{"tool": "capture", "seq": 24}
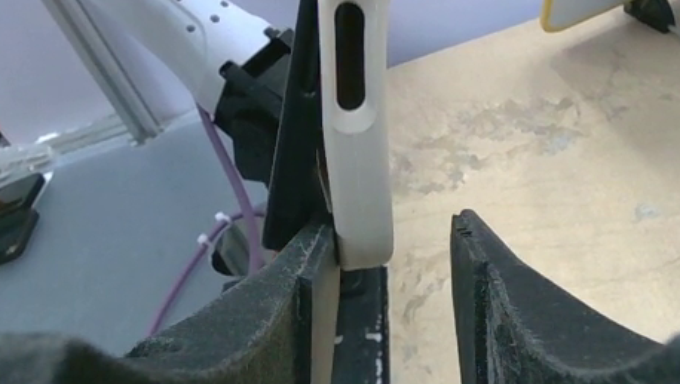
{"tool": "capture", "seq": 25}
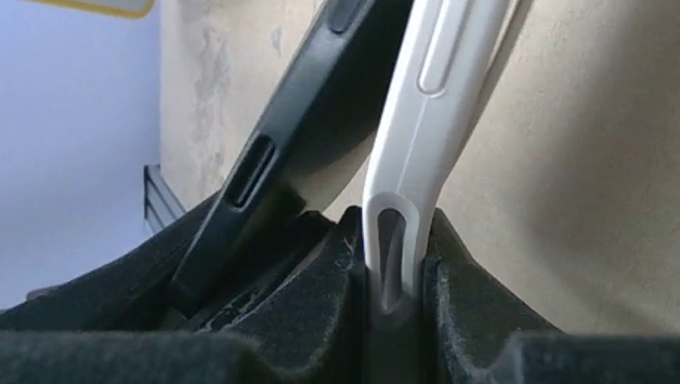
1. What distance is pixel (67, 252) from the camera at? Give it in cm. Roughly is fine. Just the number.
73
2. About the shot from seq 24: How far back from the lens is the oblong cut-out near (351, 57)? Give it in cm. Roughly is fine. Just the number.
11
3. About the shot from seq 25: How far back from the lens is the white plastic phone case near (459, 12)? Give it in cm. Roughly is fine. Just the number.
8
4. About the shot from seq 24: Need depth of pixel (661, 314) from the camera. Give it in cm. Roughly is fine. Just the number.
34
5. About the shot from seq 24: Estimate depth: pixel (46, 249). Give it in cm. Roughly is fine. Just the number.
68
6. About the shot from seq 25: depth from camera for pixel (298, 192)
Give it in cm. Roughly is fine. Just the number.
12
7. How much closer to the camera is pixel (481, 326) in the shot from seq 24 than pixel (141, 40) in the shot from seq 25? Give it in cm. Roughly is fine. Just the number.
59
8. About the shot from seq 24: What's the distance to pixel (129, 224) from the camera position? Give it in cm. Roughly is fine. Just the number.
65
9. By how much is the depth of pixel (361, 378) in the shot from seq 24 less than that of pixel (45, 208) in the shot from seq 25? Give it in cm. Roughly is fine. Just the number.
31
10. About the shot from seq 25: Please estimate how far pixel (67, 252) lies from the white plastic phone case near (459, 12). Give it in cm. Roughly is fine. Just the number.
72
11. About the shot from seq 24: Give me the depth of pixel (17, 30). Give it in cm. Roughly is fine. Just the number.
88
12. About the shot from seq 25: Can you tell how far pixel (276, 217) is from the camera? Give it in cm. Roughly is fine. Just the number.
13
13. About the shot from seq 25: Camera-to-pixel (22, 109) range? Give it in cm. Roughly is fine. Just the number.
66
